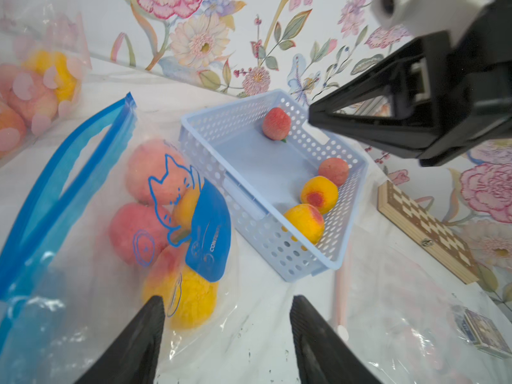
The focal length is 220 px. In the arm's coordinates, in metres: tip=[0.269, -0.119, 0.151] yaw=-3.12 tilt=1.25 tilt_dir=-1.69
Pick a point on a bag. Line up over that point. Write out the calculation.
Bag: pixel (8, 61)
Where the gripper would land: (164, 356)
Error right in the image ≈ -0.212 m
Error up in the image ≈ 0.201 m
Image right, in the arm's axes = (cos(yaw), sin(yaw)) = (cos(-3.12), sin(-3.12)) = (-1.000, -0.022)
Image up, in the arm's axes = (-sin(yaw), cos(yaw)) = (0.022, -1.000)
Move = error right · image right + error up · image up = -0.212 · (-1.000, -0.022) + 0.201 · (0.022, -1.000) = (0.216, -0.196) m
Goal = tip + move = (0.269, -0.119) + (0.216, -0.196) = (0.485, -0.315) m
Distance to move = √(0.216² + (-0.196)²) = 0.292 m
Lined up already (within 0.02 m)? 0.292 ≥ 0.02, so no
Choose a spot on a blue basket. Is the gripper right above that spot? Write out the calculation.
Blue basket: pixel (260, 171)
Where the gripper would land: (164, 356)
Error right in the image ≈ 0.124 m
Error up in the image ≈ 0.273 m
Image right, in the arm's axes = (cos(yaw), sin(yaw)) = (cos(-3.12), sin(-3.12)) = (-1.000, -0.022)
Image up, in the arm's axes = (-sin(yaw), cos(yaw)) = (0.022, -1.000)
Move = error right · image right + error up · image up = 0.124 · (-1.000, -0.022) + 0.273 · (0.022, -1.000) = (-0.118, -0.276) m
Goal = tip + move = (0.269, -0.119) + (-0.118, -0.276) = (0.151, -0.395) m
Distance to move = √((-0.118)² + (-0.276)²) = 0.300 m
Lined up (within 0.02 m)? 0.300 ≥ 0.02, so no
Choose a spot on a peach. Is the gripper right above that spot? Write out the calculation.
Peach: pixel (319, 191)
Where the gripper would land: (164, 356)
Error right in the image ≈ 0.209 m
Error up in the image ≈ 0.220 m
Image right, in the arm's axes = (cos(yaw), sin(yaw)) = (cos(-3.12), sin(-3.12)) = (-1.000, -0.022)
Image up, in the arm's axes = (-sin(yaw), cos(yaw)) = (0.022, -1.000)
Move = error right · image right + error up · image up = 0.209 · (-1.000, -0.022) + 0.220 · (0.022, -1.000) = (-0.204, -0.225) m
Goal = tip + move = (0.269, -0.119) + (-0.204, -0.225) = (0.065, -0.344) m
Distance to move = √((-0.204)² + (-0.225)²) = 0.304 m
Lined up (within 0.02 m)? 0.304 ≥ 0.02, so no
